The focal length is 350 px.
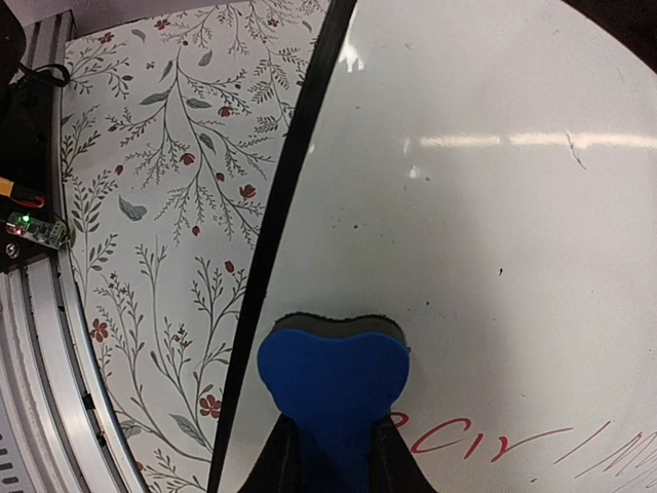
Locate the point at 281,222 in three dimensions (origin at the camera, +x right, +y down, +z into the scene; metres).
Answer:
(-0.012, -0.006, 0.087)

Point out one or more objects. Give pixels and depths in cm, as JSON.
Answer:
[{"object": "blue eraser", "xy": [334, 373], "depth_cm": 8.1}]

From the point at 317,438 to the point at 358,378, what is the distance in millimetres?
21

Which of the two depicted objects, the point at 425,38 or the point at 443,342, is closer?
the point at 425,38

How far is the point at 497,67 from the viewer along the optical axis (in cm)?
7.0

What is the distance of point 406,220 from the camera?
0.085 metres

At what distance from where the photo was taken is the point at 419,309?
0.310 feet

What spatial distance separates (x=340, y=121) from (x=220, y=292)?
0.182 metres

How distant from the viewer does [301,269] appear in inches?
3.60

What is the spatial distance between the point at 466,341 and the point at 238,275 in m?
0.174

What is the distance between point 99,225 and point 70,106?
0.433 ft

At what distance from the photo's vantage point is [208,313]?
0.223 metres

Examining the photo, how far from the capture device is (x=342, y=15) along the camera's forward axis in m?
0.067

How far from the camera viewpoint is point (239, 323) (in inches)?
3.90

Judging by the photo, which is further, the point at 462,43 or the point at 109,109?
the point at 109,109

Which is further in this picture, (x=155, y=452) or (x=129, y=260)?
(x=129, y=260)

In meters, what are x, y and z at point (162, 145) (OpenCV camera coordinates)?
(-0.136, -0.080, 0.253)

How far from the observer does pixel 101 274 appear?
0.210 metres
